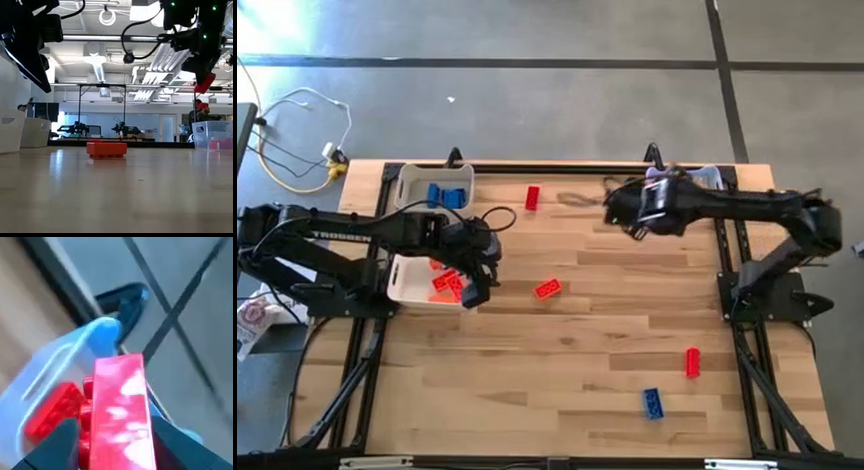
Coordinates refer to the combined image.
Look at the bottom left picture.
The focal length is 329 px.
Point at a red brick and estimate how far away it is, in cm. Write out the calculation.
Position in the image: (119, 445)
Endpoints: (89, 457), (154, 455)
Size in pixels = sqrt((154 - 89)**2 + (457 - 455)**2) = 65 px
Physical size ~ 1.7 cm
Distance = focal length * physical size / size in pixels = 329 * 1.7 / 65 = 8.6 cm
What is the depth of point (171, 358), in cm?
192.3
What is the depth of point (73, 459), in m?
0.083
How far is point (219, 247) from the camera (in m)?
2.471
